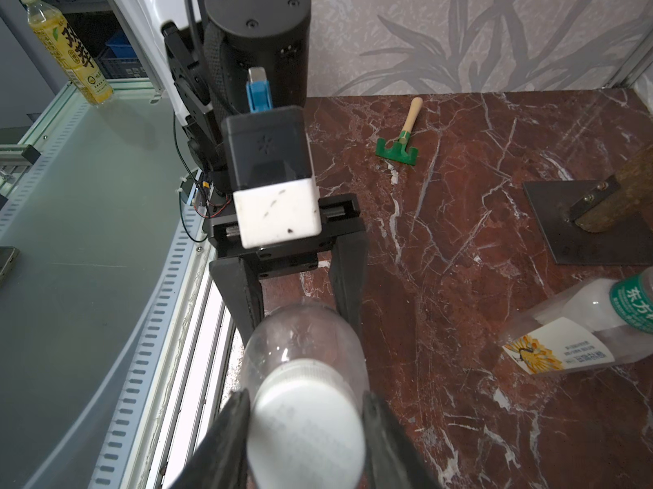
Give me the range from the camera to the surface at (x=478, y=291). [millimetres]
That's 404 millimetres.
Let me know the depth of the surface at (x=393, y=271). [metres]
Approximately 0.421 metres.
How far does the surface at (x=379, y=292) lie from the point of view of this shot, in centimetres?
Approximately 40.5 centimetres.
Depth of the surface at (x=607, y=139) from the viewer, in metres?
The depth is 0.533 metres.
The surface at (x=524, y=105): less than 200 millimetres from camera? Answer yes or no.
No.
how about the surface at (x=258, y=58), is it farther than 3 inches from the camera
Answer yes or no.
Yes.
